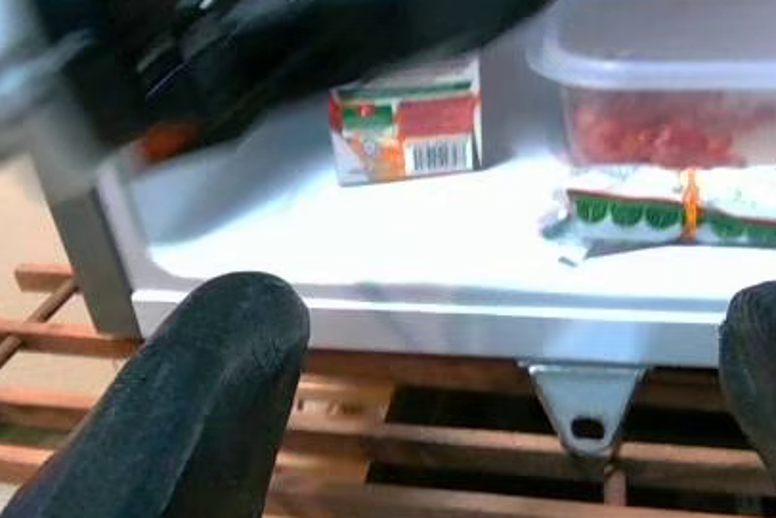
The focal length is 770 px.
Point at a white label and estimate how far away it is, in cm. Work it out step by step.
Position in the image: (432, 155)
Edge pixels: (407, 157), (473, 152)
Span in the image = sqrt((473 - 407)^2 + (157 - 152)^2) = 66 px
Real span ≈ 3.1 cm
Distance from the camera = focal length * real span / span in the image = 770 * 3.1 / 66 = 36.2 cm
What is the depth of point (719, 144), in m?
0.322
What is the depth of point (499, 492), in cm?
28.6
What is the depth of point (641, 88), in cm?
31.4
